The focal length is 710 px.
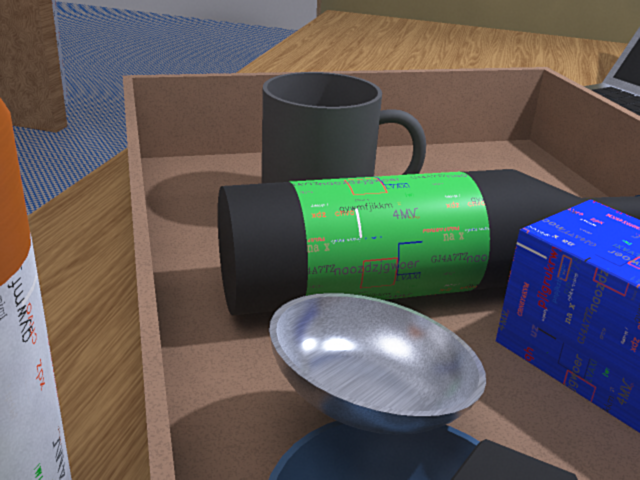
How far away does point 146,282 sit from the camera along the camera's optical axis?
0.318 m

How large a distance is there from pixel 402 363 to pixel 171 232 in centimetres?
23.2

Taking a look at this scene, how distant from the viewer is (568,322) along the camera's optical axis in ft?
1.208

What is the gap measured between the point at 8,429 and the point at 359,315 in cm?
19.0

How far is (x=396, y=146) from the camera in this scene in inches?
26.72

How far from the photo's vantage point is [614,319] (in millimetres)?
346

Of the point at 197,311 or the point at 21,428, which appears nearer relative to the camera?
the point at 21,428

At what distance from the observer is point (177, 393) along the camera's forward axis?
36.0cm

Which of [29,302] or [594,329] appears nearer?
[29,302]

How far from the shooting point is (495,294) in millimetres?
458

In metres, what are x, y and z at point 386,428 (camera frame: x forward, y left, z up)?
(0.272, -0.026, -0.073)

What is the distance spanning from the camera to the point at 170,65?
3.956 meters

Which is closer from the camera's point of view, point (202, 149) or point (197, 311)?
point (197, 311)

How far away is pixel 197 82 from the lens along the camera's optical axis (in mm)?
601

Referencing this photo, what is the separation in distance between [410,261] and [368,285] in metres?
0.028

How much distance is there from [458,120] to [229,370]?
401mm

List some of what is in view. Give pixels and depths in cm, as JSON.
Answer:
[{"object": "mug", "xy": [327, 130], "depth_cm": 47.8}]

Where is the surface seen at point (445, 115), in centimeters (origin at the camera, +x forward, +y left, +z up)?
(67.7, -12.0, 11.9)
